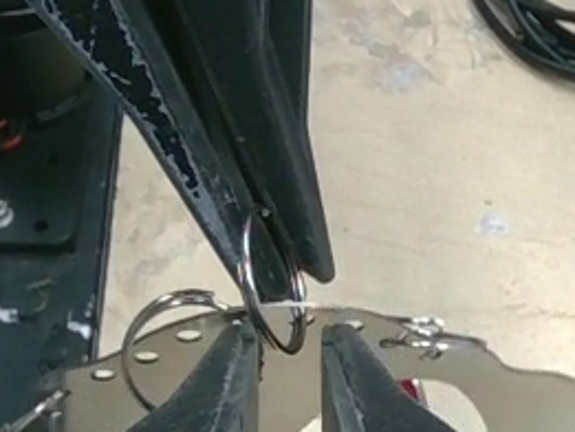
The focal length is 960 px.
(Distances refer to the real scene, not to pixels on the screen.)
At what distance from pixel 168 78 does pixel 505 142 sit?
38.1 cm

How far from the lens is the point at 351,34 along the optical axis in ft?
1.790

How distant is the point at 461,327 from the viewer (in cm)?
42.1

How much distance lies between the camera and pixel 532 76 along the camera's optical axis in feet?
1.739

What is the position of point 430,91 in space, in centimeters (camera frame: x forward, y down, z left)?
(51.9, -6.9, -7.8)

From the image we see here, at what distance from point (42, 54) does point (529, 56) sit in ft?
0.876

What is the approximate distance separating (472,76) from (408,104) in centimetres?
4.5

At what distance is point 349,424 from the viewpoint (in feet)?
0.333

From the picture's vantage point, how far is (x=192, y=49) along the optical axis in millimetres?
139

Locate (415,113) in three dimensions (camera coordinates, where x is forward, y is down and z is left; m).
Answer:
(0.506, -0.055, -0.068)

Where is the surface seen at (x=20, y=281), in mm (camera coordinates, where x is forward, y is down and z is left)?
(422, 27, 116)

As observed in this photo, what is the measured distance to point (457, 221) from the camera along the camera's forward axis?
46.0 centimetres

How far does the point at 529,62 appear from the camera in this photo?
0.537m

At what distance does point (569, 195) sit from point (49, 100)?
26.1 cm

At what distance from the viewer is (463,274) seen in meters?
0.439

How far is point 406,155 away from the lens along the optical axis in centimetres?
48.6
